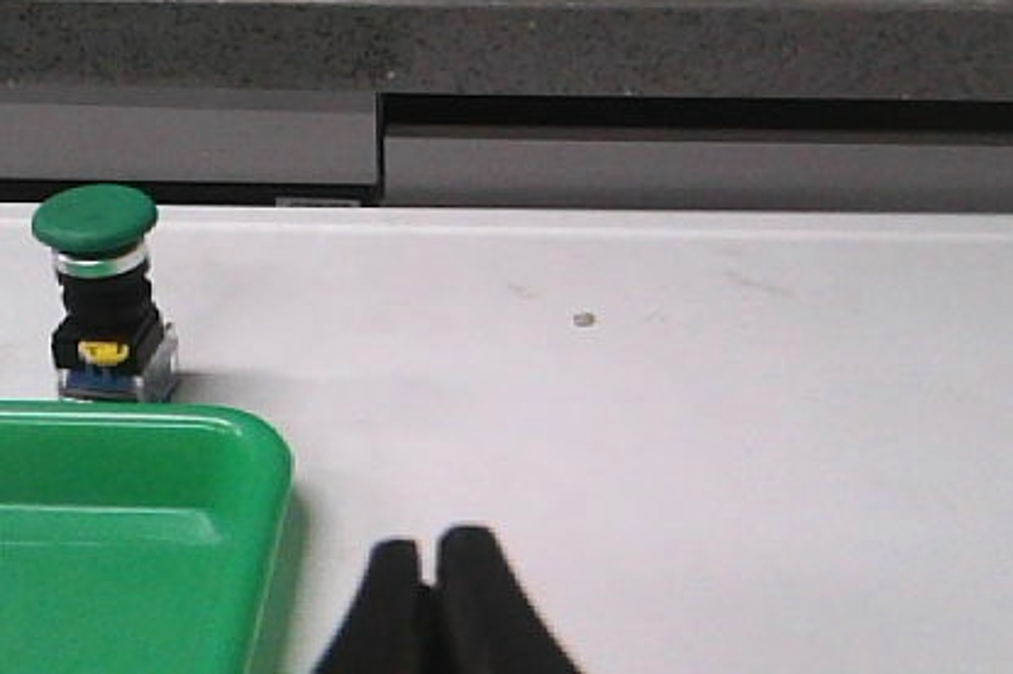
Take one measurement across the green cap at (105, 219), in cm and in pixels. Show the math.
Real size ≈ 3.7 cm
Opposite edges: (32, 219), (155, 219)
Apparent size = 155 - 32 = 123 px
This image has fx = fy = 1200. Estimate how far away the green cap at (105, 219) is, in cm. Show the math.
Distance = focal length × real size / apparent size = 1200 × 3.7 / 123 = 36.1 cm
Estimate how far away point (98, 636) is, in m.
0.327
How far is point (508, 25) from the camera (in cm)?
49.1
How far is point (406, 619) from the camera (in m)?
0.094
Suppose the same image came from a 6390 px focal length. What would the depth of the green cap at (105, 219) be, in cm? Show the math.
Distance = focal length × real size / apparent size = 6390 × 3.7 / 123 = 192.2 cm
